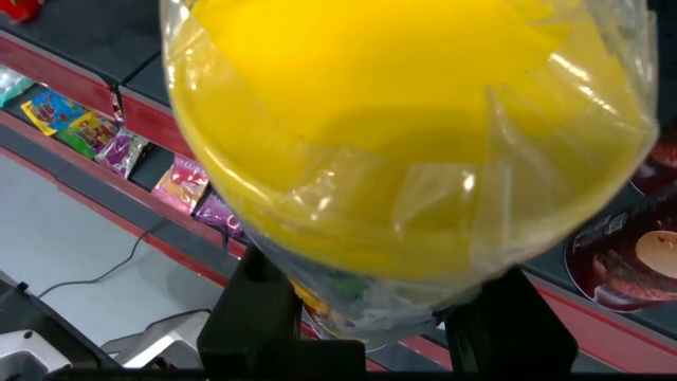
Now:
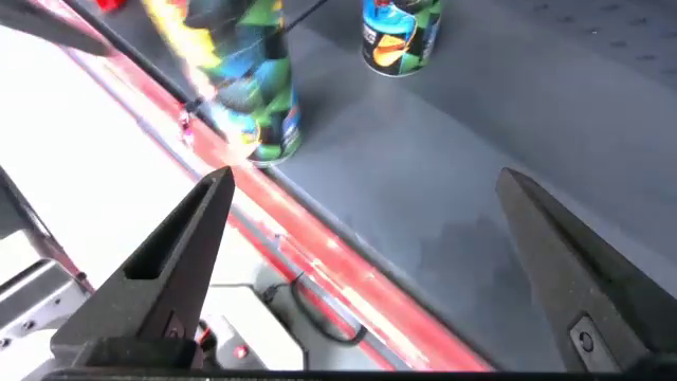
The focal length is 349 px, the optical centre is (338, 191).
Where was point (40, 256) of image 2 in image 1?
out of view
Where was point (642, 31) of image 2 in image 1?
out of view
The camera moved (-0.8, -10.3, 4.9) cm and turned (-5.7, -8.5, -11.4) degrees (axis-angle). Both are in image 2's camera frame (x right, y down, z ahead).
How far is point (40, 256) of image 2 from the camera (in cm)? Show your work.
In image 1: out of view, so can't triangulate
Depth ≈ 39.3 cm
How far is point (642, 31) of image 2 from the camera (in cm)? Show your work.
In image 1: out of view, so can't triangulate
Depth ≈ 30.0 cm
